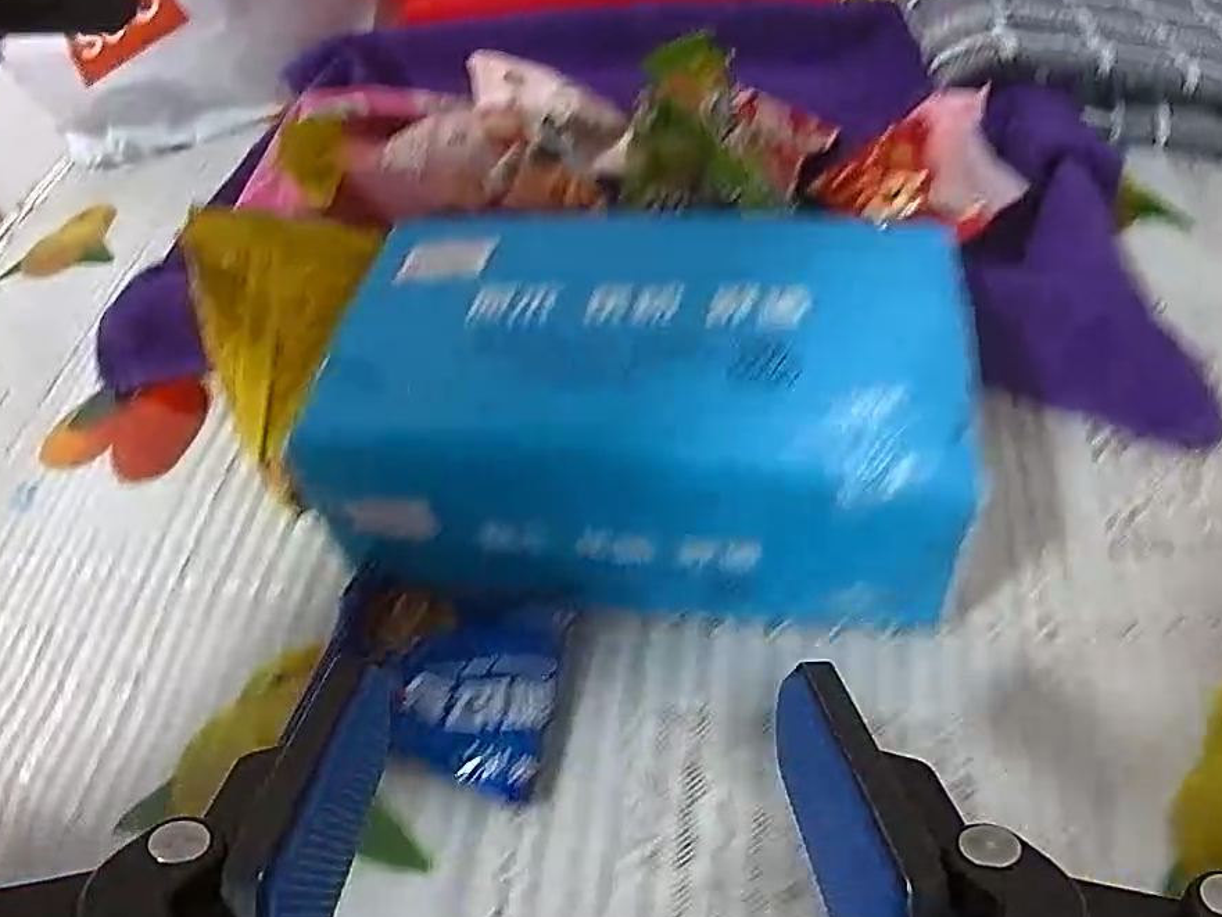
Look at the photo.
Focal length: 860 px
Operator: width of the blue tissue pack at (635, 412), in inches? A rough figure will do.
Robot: 4 in
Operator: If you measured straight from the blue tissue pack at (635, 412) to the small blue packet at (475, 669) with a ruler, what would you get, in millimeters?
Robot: 69 mm
